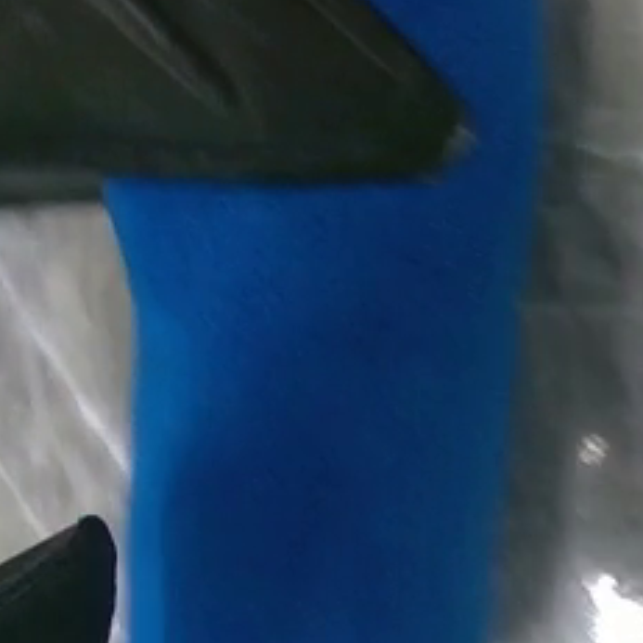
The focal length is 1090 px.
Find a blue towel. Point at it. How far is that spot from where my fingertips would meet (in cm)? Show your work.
Where the fingertips would meet: at (395, 560), depth ≈ 14.9 cm
Blue towel: at (327, 327), depth ≈ 15.9 cm
Ahead = object depth − fingertip depth = 15.9 − 14.9 = 1.0 cm
Right of the fingertips ≈ -1.0 cm
Down from the fingertips ≈ -3.3 cm
Straight-line distance = √(ahead² + right² + down²) = √(1.0² + (-1.0)² + (-3.3)²) = 3.6 cm
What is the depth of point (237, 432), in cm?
16.1
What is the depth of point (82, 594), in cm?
13.6
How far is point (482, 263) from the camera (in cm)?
16.9
